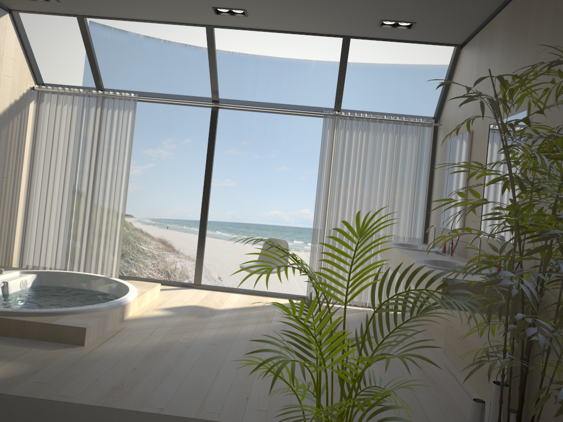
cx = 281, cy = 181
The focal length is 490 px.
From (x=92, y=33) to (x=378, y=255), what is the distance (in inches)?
475

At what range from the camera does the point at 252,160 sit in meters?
15.7

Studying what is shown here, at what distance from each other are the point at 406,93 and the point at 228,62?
5.72 metres

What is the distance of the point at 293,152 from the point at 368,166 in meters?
10.5

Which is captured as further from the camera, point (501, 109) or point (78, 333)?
point (501, 109)

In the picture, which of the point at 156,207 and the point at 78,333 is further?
the point at 156,207

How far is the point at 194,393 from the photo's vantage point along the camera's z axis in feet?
8.94

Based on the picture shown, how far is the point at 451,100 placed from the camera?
4.92m

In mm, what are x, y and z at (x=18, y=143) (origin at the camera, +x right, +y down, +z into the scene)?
(-2889, -419, 5345)

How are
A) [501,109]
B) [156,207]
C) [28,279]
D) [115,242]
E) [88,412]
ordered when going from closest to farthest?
[88,412], [501,109], [28,279], [115,242], [156,207]

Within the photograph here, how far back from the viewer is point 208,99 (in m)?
5.52

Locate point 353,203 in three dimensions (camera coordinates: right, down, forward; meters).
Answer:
(0.79, 0.24, 5.30)

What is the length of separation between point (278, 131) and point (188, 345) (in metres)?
12.6

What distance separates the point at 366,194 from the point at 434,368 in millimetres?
2142

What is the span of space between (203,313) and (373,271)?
6.27ft

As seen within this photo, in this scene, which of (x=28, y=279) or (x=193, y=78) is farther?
(x=193, y=78)

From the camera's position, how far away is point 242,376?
304 centimetres

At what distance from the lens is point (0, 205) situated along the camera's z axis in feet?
16.9

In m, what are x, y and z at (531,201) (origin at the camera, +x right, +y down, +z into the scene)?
(0.82, 0.07, 1.60)

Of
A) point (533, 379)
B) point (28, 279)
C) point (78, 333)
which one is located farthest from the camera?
point (28, 279)

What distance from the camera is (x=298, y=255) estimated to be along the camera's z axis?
15634 millimetres

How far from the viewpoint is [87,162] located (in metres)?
5.47

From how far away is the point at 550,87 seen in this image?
2827 mm
